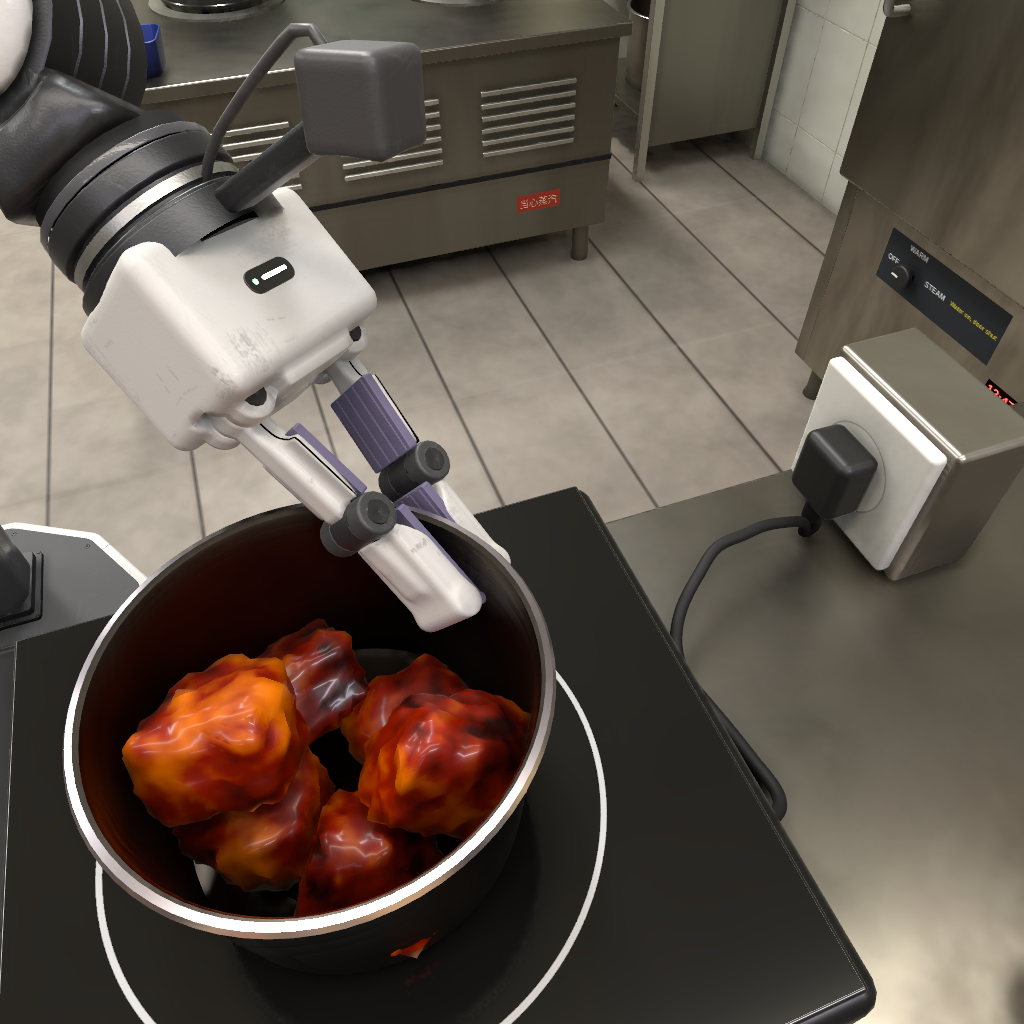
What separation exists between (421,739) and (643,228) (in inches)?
95.63

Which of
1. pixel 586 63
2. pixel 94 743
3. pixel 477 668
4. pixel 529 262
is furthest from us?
pixel 529 262

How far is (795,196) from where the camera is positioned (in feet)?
8.40

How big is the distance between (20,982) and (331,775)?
11.2 cm

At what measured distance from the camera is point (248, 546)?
27.8cm

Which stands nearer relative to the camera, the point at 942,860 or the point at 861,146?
the point at 942,860

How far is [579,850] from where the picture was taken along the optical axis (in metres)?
0.28

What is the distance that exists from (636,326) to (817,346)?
0.49m

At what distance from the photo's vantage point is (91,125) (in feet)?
0.73

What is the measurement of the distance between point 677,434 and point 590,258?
75.9 cm

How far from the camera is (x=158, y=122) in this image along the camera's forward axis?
0.24 meters

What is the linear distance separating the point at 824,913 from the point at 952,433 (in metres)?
0.23

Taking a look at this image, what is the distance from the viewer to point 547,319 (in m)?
2.13

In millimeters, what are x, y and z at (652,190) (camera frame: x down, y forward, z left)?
(-1035, 2594, -452)

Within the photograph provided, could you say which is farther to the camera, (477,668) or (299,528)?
(477,668)

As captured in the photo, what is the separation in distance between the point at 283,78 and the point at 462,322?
69.3 centimetres

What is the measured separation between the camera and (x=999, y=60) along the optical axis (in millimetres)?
1166

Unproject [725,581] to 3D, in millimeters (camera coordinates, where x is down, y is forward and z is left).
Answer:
(38, 440, -117)

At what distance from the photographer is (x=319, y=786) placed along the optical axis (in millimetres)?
260

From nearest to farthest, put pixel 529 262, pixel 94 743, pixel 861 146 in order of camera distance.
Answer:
pixel 94 743 → pixel 861 146 → pixel 529 262

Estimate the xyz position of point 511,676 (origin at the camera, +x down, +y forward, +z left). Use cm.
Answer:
(5.9, 28.7, 0.0)

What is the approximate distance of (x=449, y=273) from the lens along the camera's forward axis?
227.9 cm

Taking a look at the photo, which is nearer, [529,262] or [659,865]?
[659,865]
